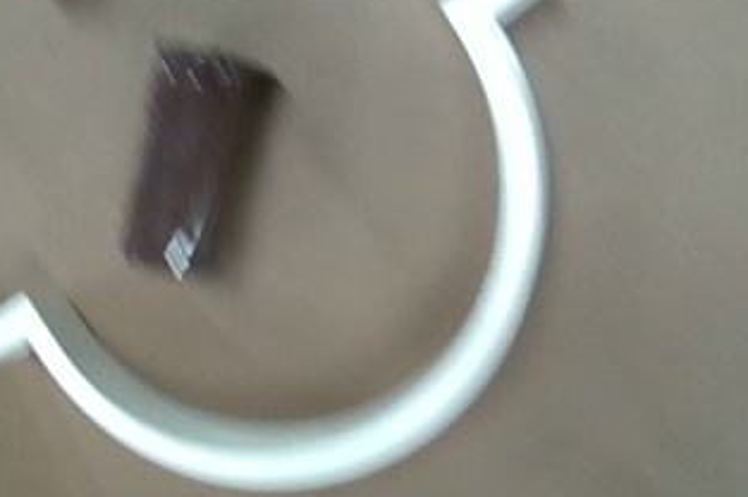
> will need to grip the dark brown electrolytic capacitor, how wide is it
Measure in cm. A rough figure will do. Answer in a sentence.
It's about 3 cm across.
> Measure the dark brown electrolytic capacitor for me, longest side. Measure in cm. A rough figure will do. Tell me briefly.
close to 6 cm
